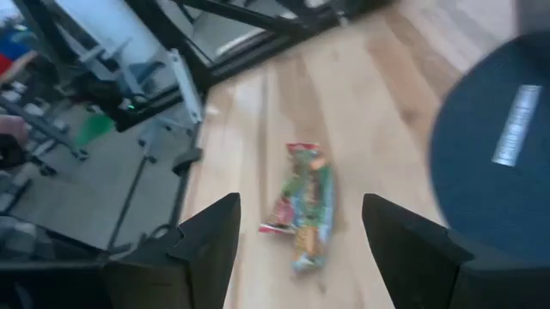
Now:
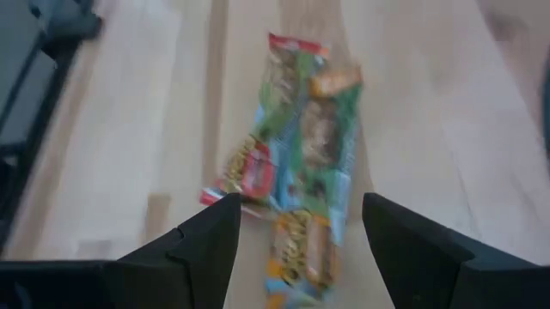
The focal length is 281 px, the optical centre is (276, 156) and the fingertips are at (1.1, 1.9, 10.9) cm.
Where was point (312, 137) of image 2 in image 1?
[308, 191]
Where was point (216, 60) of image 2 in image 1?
[263, 161]
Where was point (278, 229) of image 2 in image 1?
[295, 237]
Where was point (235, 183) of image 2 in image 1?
[274, 219]
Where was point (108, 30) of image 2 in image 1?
[206, 154]
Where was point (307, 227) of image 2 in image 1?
[307, 232]
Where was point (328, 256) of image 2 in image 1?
[317, 243]
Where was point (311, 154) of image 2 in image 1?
[308, 199]
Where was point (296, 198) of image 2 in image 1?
[302, 220]
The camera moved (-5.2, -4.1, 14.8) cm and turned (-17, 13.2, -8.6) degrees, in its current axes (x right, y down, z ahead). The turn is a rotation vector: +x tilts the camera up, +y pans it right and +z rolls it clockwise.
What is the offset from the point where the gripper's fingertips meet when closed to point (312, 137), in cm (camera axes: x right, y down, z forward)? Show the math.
Match in image 1: (308, 191)
Lens distortion: small
With the camera's turn undone = (308, 191) rotated by (17, -13.2, 8.6) degrees = (243, 106)
Shift in x = 243 - 312 = -69 px
Pixels from centre = 243 - 276 = -33 px
Depth = (focal length * move right - pixels from centre * move ahead) / shift = (281 * (-5.2) - (-33) * 14.8) / (-69) = (-1461.2 - (-488.4)) / (-69) = -972.8 / (-69) = 14.1 cm
Right of the camera = (x - centre x) * depth / focal length = (312 - 276) * 14.1 / 281 = 1.8 cm
Down from the camera = (y - centre y) * depth / focal length = (137 - 156) * 14.1 / 281 = -1.0 cm
From the fingertips = (right, down, depth) - fingertips = (1.8, -1.0, 14.1) - (1.1, 1.9, 10.9) = (0.7, -2.9, 3.2) cm
If I closed now, would that point be between the fingertips? no
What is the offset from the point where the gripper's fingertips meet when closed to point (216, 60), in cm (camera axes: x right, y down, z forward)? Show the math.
Match in image 1: (263, 161)
Lens distortion: small
With the camera's turn undone = (263, 161) rotated by (17, -13.2, 8.6) degrees = (200, 67)
Shift in x = 200 - 216 = -16 px
Pixels from centre = 200 - 276 = -76 px
Depth = (focal length * move right - pixels from centre * move ahead) / shift = (281 * (-5.2) - (-76) * 14.8) / (-16) = (-1461.2 - (-1124.8)) / (-16) = -336.4 / (-16) = 21.0 cm
Right of the camera = (x - centre x) * depth / focal length = (216 - 276) * 21.0 / 281 = -4.5 cm
Down from the camera = (y - centre y) * depth / focal length = (60 - 156) * 21.0 / 281 = -7.2 cm
From the fingertips = (right, down, depth) - fingertips = (-4.5, -7.2, 21.0) - (1.1, 1.9, 10.9) = (-5.6, -9.1, 10.1) cm
If I closed now, would that point be between the fingertips? no
